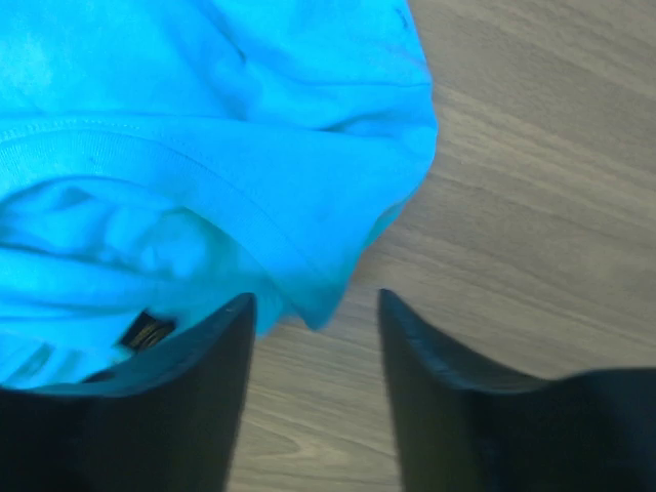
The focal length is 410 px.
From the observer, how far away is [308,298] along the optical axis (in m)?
0.160

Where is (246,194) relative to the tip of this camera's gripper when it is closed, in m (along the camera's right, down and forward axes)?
(-0.026, -0.039, 0.000)

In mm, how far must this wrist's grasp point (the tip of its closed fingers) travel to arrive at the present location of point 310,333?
63

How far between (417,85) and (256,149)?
69 mm

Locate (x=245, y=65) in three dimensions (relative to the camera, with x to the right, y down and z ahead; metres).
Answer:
(-0.033, -0.071, 0.156)

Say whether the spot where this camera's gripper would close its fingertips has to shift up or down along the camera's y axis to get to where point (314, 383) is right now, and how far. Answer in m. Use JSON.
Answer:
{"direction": "down", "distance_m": 0.052}

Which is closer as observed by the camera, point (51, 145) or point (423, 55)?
point (51, 145)

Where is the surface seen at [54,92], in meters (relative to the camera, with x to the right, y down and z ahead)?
(-0.096, -0.055, 0.140)

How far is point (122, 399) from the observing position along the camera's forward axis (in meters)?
0.053

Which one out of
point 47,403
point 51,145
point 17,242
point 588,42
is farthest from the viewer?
point 588,42

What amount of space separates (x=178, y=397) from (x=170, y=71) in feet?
0.375

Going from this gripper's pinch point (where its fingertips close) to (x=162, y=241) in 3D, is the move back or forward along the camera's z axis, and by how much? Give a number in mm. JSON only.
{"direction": "forward", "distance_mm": 23}

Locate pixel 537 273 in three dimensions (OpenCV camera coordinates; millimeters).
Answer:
(108, 13, 209)

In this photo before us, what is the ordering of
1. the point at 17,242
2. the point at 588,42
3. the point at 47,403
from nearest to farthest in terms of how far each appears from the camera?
the point at 47,403 < the point at 17,242 < the point at 588,42

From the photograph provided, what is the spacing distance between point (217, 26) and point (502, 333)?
0.198m

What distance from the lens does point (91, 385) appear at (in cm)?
6.6

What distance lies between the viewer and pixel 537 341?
219 millimetres

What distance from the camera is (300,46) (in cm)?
15.1

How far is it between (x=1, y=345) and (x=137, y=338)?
90 millimetres

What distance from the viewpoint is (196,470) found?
8.1cm

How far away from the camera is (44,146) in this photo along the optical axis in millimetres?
139

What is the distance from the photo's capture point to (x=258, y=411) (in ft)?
0.708

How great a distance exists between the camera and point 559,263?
0.208 m

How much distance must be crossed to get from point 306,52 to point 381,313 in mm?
100

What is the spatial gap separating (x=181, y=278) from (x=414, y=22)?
149 mm

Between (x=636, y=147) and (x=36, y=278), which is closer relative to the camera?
(x=36, y=278)
